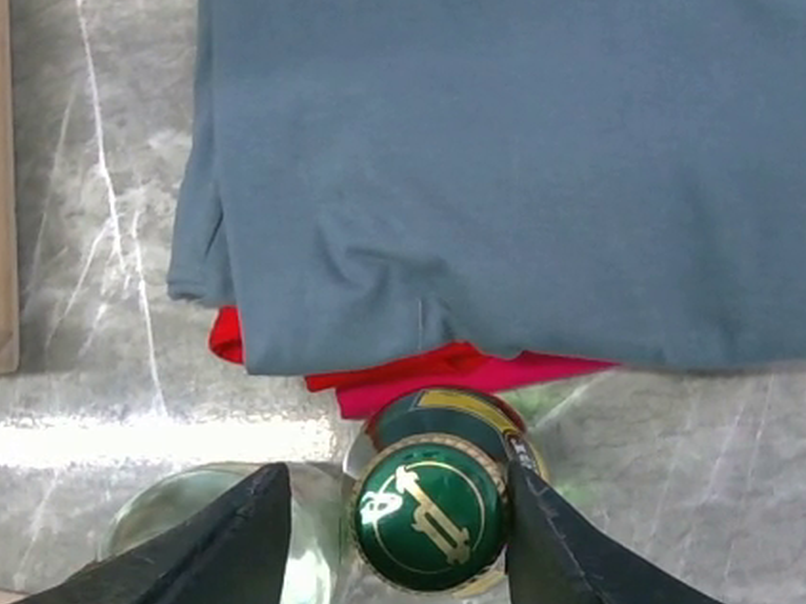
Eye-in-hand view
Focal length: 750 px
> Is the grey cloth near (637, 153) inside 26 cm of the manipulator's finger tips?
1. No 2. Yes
2
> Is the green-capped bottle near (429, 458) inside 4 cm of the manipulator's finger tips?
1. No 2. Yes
2
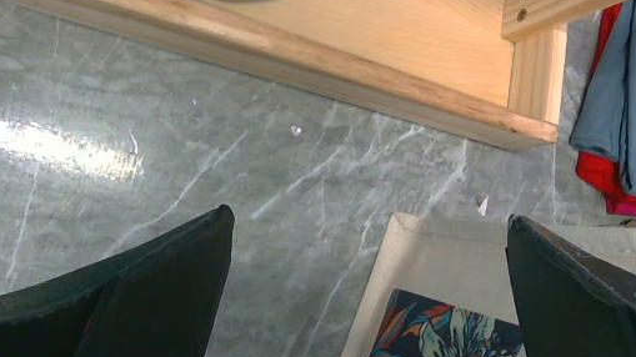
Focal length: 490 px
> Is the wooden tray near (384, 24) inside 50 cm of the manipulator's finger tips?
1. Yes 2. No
1
